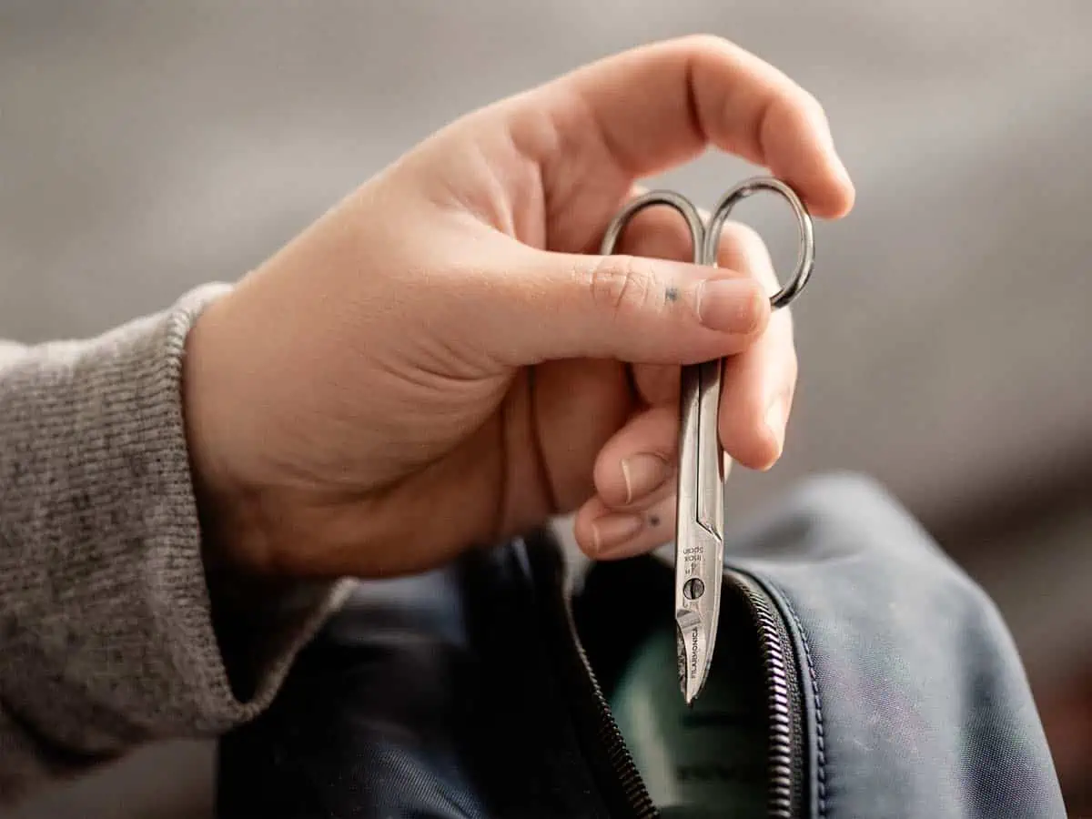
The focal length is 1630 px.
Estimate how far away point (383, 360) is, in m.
0.35
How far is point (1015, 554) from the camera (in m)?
0.48
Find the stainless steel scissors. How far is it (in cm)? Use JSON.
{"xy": [704, 430], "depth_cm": 33.3}
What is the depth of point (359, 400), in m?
0.36
